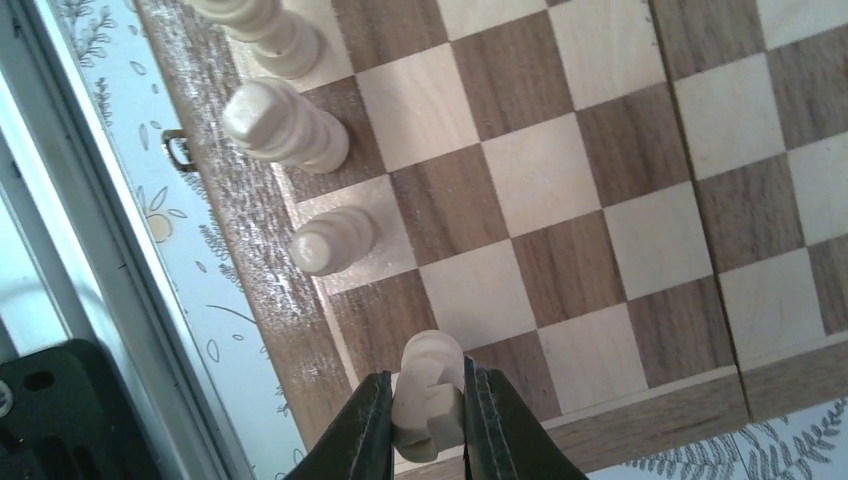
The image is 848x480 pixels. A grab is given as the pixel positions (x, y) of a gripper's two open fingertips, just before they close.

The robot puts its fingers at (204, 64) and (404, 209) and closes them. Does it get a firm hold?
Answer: No

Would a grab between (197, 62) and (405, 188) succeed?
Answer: No

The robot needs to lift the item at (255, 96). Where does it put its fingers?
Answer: [[213, 129], [392, 149]]

